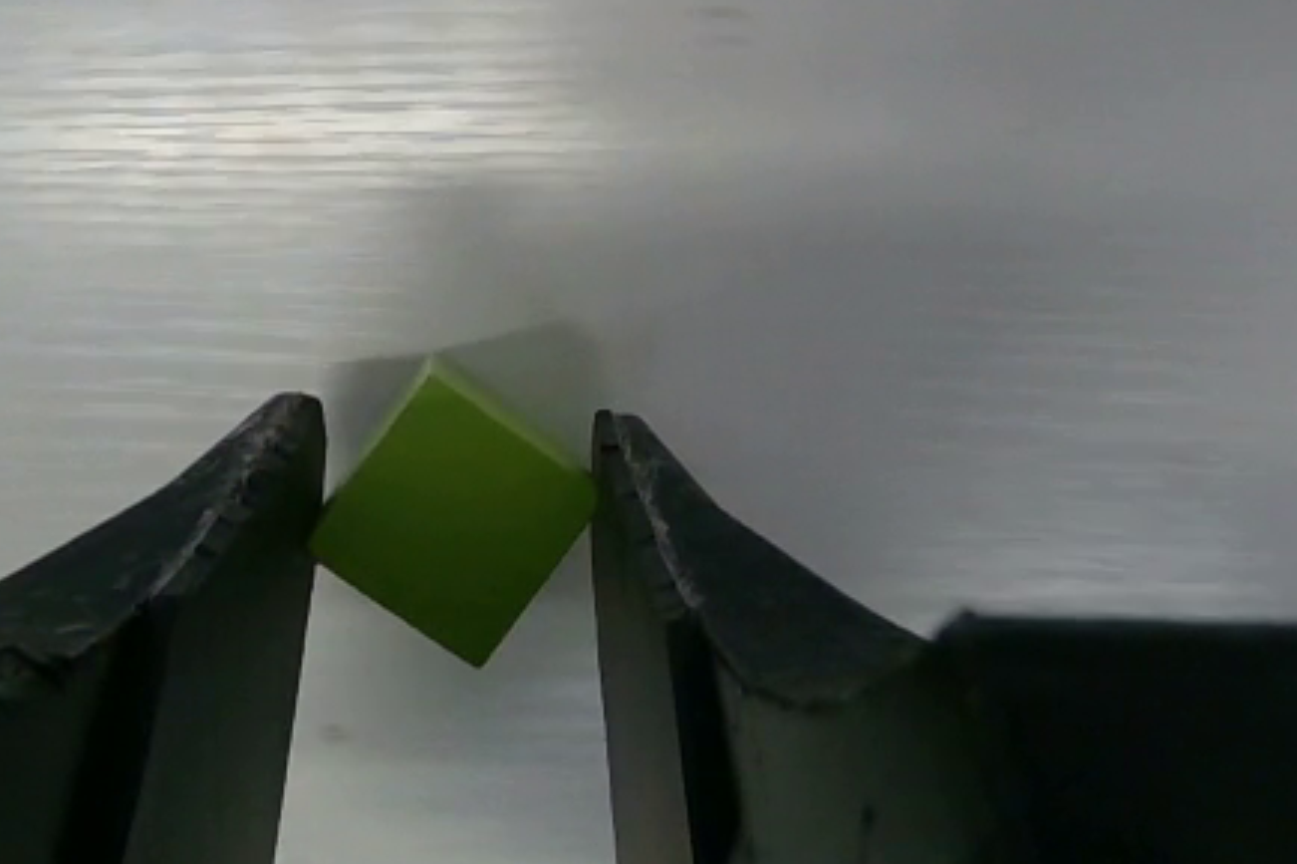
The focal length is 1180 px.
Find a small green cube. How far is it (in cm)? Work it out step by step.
Position in the image: (458, 515)
Opposite edges: (390, 608), (519, 425)
Apparent span = √((519 - 390)² + (608 - 425)²) = 224 px
True span ≈ 2.6 cm
Distance = focal length × true span / apparent span = 1180 × 2.6 / 224 = 13.7 cm
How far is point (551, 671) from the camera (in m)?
0.165
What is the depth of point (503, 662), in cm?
16.6
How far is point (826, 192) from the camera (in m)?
0.149
